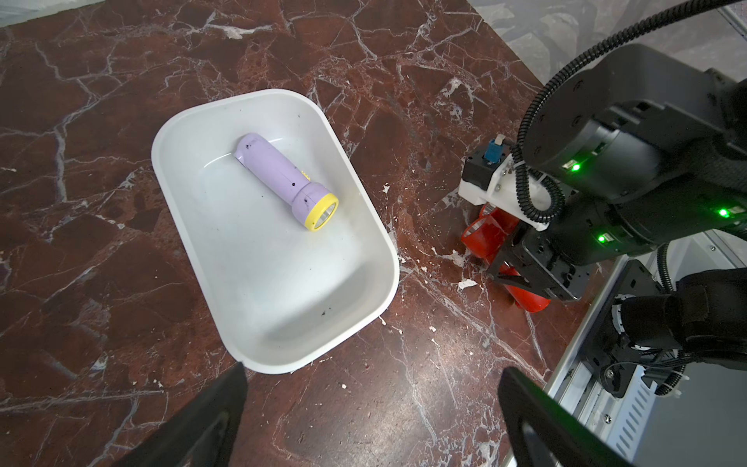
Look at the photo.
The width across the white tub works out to 162 millimetres.
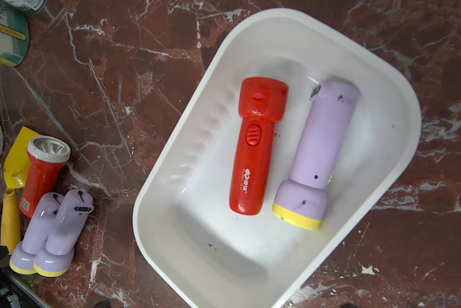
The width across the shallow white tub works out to 164 millimetres.
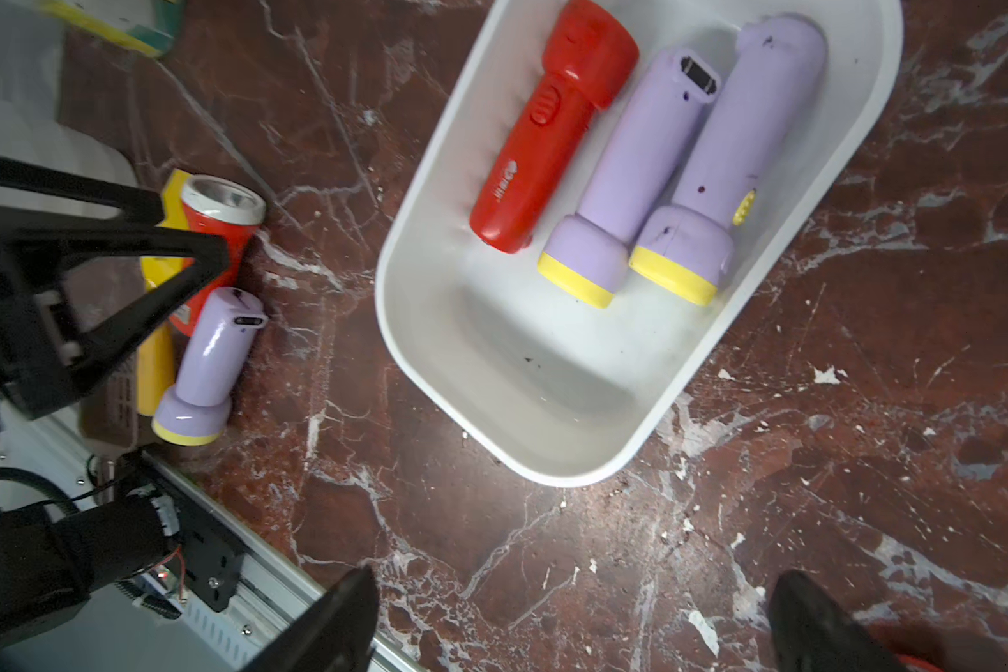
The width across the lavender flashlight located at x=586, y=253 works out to 35 millimetres.
